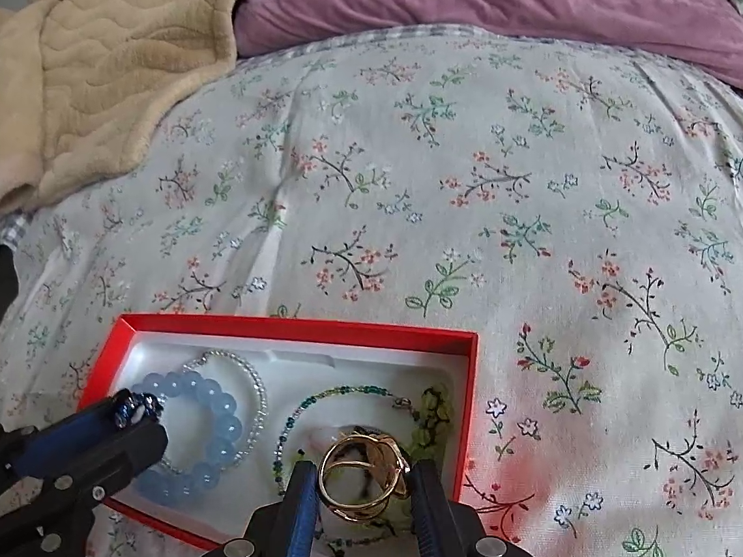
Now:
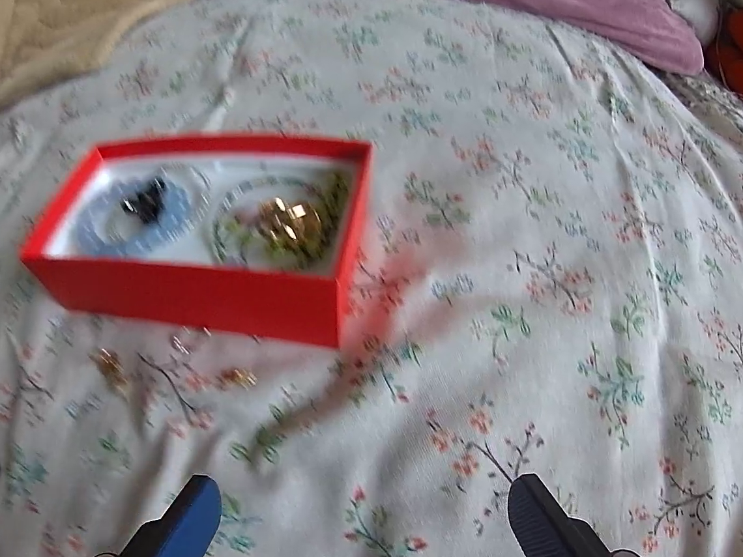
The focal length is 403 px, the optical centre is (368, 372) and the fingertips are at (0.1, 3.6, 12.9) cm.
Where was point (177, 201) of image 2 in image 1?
[224, 417]
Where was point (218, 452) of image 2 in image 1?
out of view
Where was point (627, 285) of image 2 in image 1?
out of view
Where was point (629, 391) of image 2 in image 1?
out of view
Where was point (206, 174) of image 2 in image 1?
[258, 372]
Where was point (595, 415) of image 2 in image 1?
out of view
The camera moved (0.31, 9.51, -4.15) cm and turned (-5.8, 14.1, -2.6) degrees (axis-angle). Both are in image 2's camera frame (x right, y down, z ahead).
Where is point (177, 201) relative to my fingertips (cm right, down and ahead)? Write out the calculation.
In image 1: (224, 417)
Lens distortion: too large to triangulate
Depth: about 19.0 cm
Right of the camera: about -10.6 cm
Down from the camera: about -9.5 cm
Offset = (right, down, depth) - fingertips = (-10.6, -9.5, 19.0) - (0.1, 3.6, 12.9) = (-10.7, -13.1, 6.1) cm
Would the fingertips close on that exact spot? no
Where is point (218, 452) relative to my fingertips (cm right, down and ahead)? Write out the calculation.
In image 1: out of view, so can't triangulate
Depth: about 18.6 cm
Right of the camera: about -7.4 cm
Down from the camera: about 3.9 cm
Offset = (right, down, depth) - fingertips = (-7.4, 3.9, 18.6) - (0.1, 3.6, 12.9) = (-7.5, 0.3, 5.7) cm
Would the fingertips close on that exact spot? no
